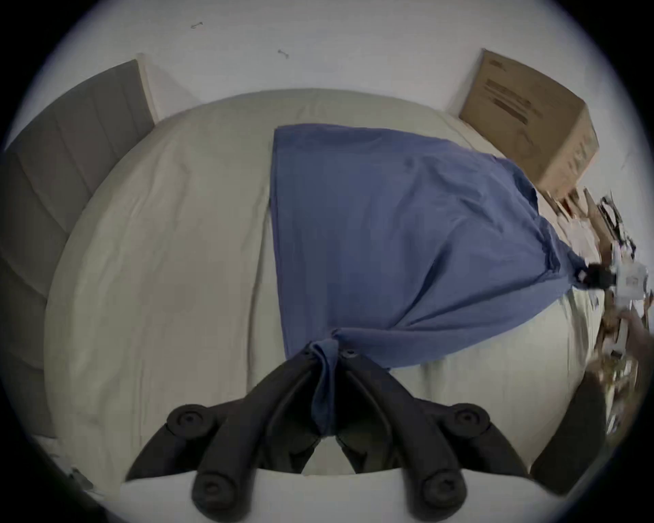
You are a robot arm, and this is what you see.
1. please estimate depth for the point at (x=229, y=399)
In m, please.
0.104
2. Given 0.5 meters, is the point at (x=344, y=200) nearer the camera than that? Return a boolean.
true
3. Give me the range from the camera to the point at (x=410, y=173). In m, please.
0.242
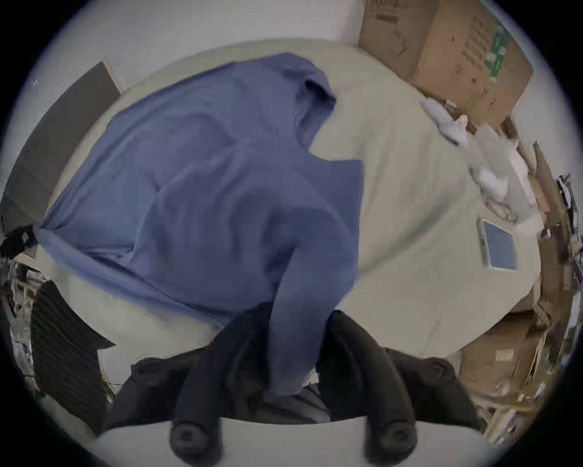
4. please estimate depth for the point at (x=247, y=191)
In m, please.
0.144
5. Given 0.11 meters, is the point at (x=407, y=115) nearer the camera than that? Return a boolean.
false
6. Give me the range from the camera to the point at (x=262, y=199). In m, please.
0.142
